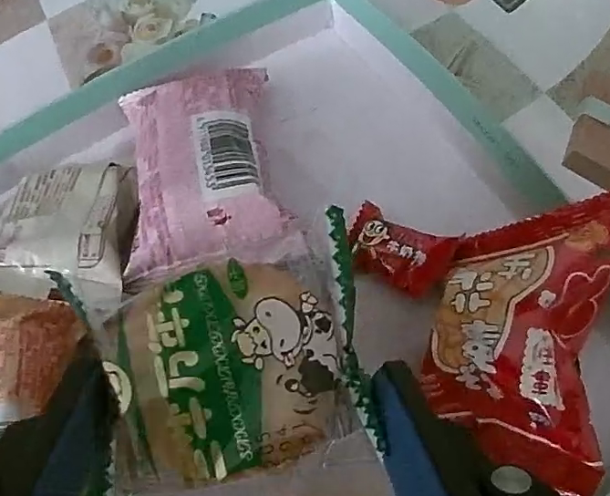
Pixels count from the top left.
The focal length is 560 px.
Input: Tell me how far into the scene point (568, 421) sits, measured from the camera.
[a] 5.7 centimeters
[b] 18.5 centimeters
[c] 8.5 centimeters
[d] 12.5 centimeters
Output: d
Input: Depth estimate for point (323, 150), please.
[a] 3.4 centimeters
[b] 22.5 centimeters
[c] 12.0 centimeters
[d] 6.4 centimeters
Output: b
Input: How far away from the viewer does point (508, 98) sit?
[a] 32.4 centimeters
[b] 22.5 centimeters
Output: b
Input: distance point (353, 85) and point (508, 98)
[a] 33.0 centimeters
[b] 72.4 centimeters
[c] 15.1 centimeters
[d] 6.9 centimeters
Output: d
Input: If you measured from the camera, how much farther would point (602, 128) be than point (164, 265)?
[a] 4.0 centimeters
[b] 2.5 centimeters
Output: a
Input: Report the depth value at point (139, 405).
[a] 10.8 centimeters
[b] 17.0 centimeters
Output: a
